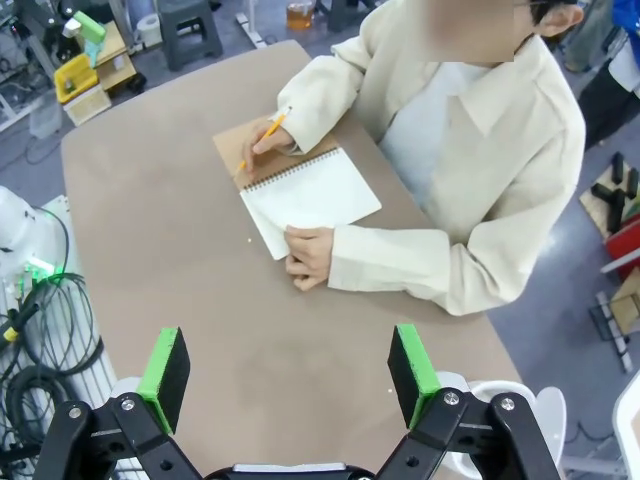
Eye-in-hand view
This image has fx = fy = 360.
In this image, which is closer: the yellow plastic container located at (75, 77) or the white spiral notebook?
The white spiral notebook
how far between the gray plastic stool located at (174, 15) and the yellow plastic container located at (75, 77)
67.5 cm
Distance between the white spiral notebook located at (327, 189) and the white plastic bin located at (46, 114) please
197.6 cm
